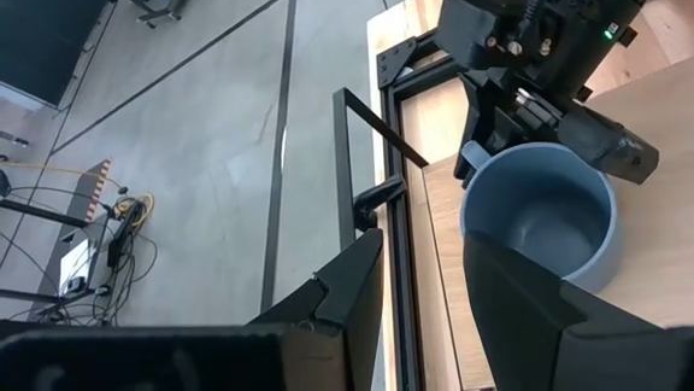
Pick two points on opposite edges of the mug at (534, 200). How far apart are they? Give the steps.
True size ≈ 8.7 cm
Endpoints: (474, 176), (617, 235)
Size in the image = √((617 - 474)² + (235 - 176)²) = 155 px
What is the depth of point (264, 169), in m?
2.081
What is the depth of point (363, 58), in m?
2.025
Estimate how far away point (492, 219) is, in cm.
26.9
